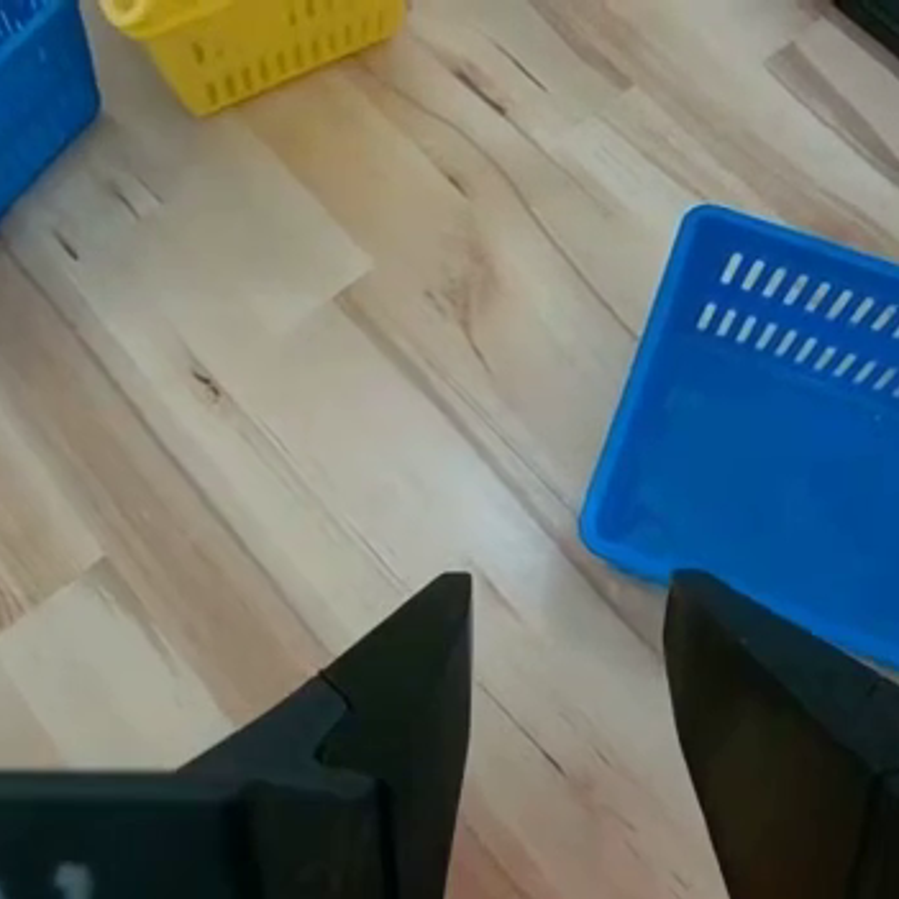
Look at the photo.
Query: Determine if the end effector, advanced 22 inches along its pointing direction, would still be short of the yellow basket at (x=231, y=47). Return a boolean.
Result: false
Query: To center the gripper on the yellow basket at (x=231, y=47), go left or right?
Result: left
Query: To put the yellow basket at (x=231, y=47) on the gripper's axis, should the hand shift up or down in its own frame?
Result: up
